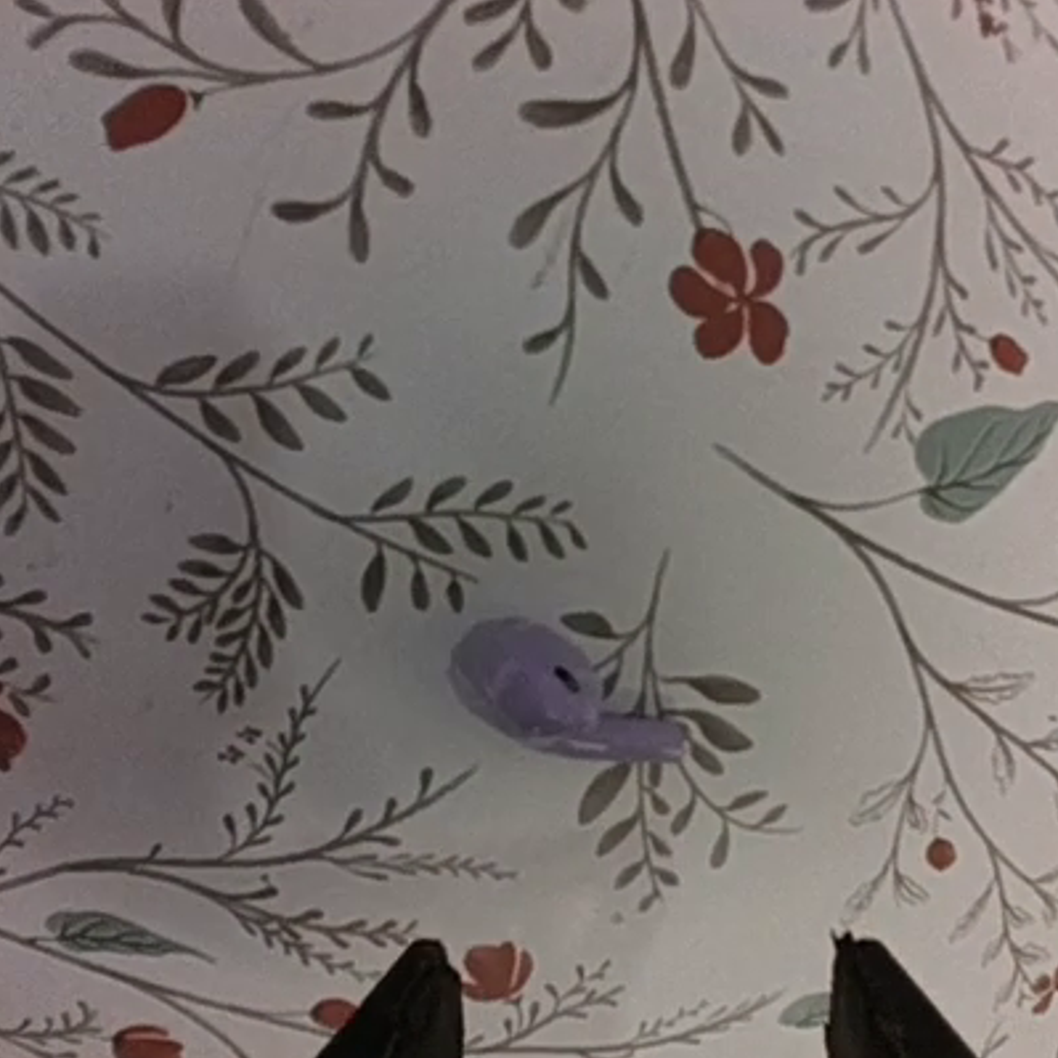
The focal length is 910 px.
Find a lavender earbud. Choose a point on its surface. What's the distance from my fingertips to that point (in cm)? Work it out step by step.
Where the fingertips would meet: pixel (647, 981), depth ~ 9.4 cm
Lavender earbud: pixel (552, 693), depth ~ 11.9 cm
Ahead = object depth - fingertip depth = 11.9 - 9.4 = 2.5 cm
Right of the fingertips ~ -1.3 cm
Down from the fingertips ~ -2.9 cm
Straight-line distance = sqrt(ahead**2 + right**2 + down**2) = sqrt(2.5**2 + (-1.3)**2 + (-2.9)**2) = 4.0 cm
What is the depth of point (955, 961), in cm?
15.7
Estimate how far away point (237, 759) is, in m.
0.107
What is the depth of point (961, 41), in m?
0.124
